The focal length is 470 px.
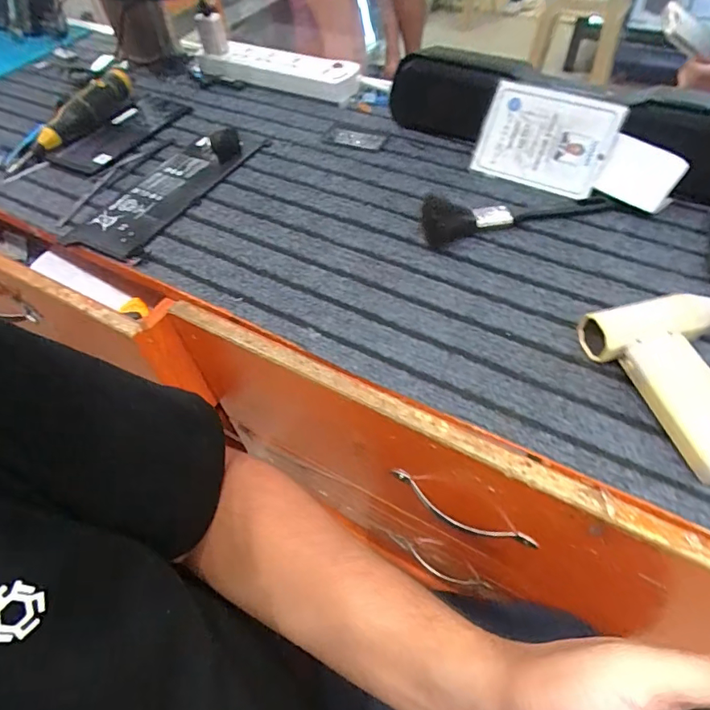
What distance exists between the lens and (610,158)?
484 mm

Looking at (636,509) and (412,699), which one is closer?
(412,699)

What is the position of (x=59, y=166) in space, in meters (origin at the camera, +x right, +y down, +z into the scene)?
(-0.377, -0.240, 0.601)

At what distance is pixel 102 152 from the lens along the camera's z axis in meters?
0.624

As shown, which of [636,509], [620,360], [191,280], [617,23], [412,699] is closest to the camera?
[412,699]

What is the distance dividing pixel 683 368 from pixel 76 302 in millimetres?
529

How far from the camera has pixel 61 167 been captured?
60.1 centimetres

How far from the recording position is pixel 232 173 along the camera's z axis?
0.574 meters

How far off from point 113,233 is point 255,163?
0.189 metres

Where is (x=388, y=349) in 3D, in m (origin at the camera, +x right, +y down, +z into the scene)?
(0.028, -0.004, 0.401)

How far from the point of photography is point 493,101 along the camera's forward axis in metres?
0.520

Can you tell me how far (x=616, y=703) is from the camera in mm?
179

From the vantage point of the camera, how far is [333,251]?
1.565ft

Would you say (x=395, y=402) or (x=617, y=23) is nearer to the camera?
(x=395, y=402)

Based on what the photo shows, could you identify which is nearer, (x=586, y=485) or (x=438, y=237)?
(x=586, y=485)

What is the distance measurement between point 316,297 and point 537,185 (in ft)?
0.924

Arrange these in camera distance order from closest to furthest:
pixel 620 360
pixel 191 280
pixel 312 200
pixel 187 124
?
pixel 620 360
pixel 191 280
pixel 312 200
pixel 187 124

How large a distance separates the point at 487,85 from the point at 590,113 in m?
0.140

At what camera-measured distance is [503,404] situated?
0.362 m

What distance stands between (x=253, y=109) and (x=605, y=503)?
0.649 metres

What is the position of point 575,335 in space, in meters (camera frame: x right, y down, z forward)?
(0.186, -0.017, 0.398)

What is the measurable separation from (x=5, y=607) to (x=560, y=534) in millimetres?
352

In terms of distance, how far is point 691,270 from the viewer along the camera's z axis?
0.437 m
